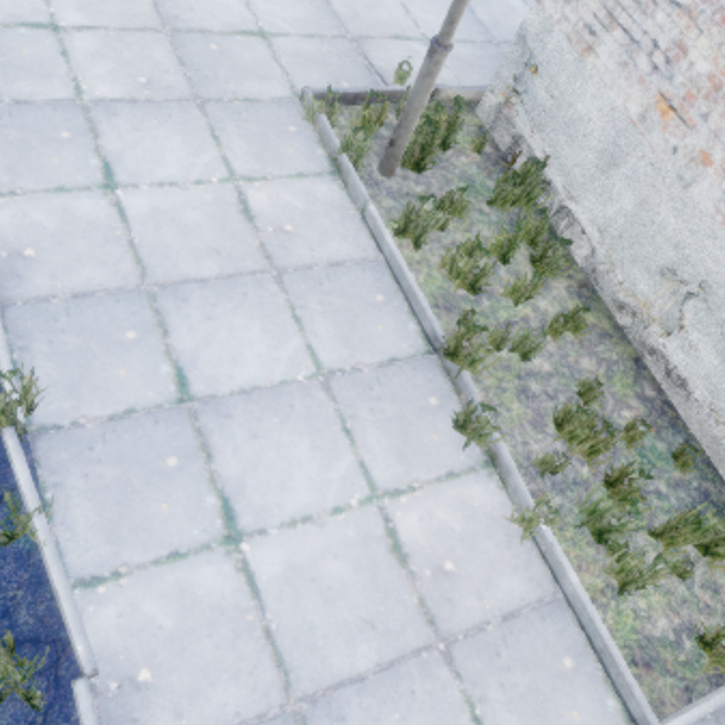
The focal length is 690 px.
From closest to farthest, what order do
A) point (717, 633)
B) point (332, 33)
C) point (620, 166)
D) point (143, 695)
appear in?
point (143, 695) → point (717, 633) → point (620, 166) → point (332, 33)

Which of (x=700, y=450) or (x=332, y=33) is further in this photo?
(x=332, y=33)

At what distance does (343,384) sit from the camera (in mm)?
5028

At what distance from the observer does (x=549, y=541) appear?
4657mm

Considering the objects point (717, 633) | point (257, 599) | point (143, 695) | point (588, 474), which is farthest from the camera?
point (588, 474)

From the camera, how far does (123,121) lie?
5.85 meters

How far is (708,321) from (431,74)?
2.95 metres

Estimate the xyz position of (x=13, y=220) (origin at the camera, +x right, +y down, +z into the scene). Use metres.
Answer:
(-2.51, -1.00, 4.91)

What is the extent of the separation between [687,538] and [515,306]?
228cm

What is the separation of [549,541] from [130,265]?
3550mm

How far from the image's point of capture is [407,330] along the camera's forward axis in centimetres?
554

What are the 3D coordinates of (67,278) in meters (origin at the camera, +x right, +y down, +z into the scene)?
(-2.07, -0.57, 4.78)

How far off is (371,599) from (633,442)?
2.61 metres

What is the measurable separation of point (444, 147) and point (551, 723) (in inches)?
205

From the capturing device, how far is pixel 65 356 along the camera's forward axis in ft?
14.5

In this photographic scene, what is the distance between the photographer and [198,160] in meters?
5.87

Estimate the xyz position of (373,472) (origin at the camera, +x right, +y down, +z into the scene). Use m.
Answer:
(0.07, 0.77, 4.68)

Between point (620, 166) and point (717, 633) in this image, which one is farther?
point (620, 166)

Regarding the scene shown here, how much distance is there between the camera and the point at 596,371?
5969 mm

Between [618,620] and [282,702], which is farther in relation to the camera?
[618,620]

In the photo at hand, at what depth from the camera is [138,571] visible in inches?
150

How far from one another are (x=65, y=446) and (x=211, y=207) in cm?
240

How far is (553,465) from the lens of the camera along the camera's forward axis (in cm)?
496
